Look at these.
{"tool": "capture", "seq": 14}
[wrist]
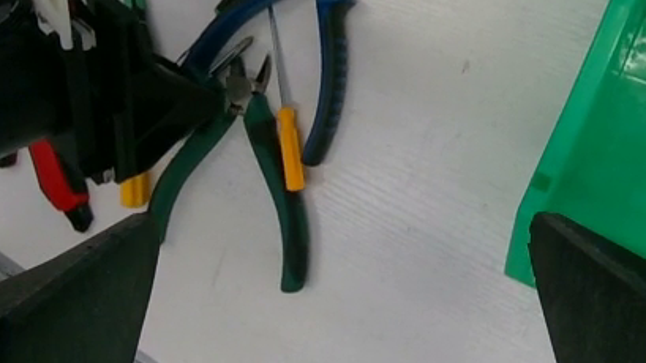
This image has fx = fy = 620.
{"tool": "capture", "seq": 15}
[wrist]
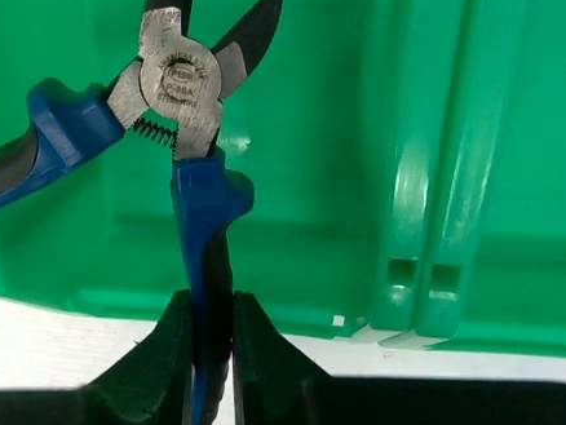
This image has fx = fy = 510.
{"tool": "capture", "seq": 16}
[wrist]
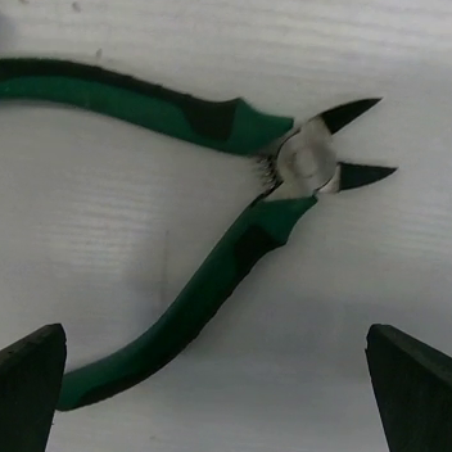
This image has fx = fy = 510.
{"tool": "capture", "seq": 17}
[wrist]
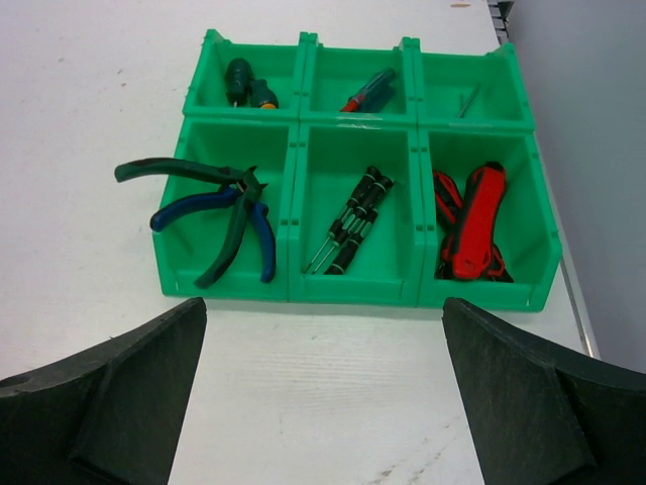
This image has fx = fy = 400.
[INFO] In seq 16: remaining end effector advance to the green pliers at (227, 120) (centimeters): 5.3
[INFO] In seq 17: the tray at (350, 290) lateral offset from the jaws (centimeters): right 2.4
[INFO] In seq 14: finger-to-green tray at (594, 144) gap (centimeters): 20.6
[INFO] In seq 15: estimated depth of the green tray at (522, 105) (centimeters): 16.9
